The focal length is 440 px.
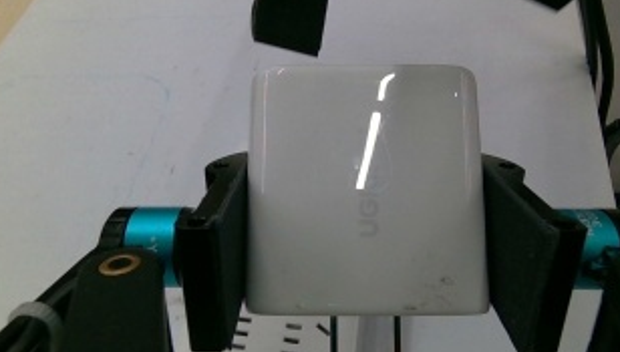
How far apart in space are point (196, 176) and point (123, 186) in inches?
2.07

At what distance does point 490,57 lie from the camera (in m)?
0.31

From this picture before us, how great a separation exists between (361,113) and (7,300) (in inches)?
11.51

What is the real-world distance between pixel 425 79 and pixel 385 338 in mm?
179

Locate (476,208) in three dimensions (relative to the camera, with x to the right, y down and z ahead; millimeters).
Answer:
(29, 6, 75)

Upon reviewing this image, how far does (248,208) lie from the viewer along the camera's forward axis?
0.258ft

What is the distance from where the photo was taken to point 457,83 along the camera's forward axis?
7.8 cm

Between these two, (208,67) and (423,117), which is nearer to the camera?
(423,117)

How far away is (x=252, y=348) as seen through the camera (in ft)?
0.67

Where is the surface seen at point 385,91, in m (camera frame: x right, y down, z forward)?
(0.014, -0.015, 0.078)

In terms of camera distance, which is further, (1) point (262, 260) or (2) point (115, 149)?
(2) point (115, 149)

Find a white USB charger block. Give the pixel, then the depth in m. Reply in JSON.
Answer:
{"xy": [363, 190], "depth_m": 0.075}

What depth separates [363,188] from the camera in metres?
0.07

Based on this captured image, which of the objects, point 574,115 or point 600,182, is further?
point 574,115

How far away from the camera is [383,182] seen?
76 mm

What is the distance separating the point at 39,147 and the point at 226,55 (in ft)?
0.53

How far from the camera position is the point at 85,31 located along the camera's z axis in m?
0.41

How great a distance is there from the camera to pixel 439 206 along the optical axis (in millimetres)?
75
